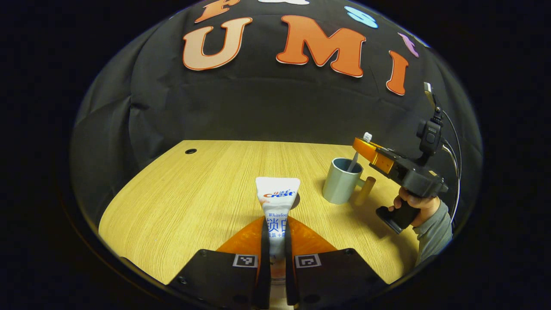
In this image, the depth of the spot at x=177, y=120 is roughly 0.520m.
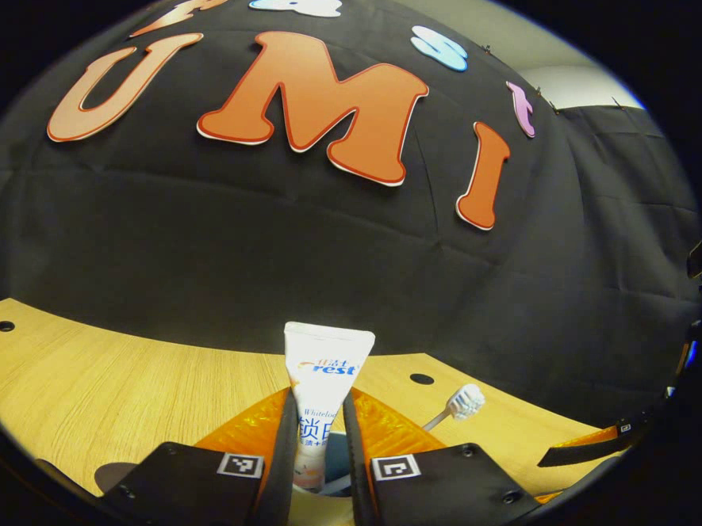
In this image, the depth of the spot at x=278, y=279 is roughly 0.433m.
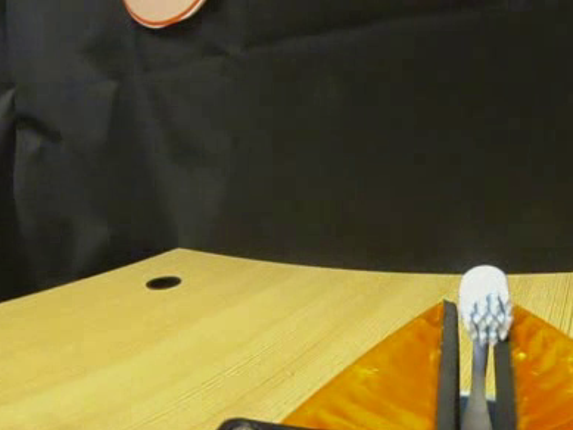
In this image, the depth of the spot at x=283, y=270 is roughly 0.639m.
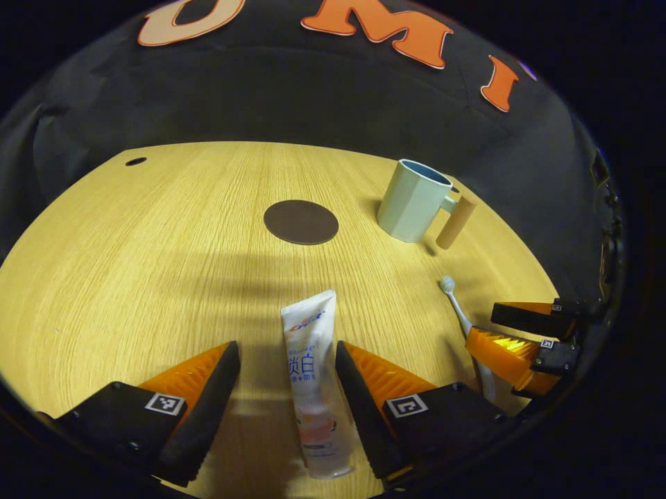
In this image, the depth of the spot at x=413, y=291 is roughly 0.230m.
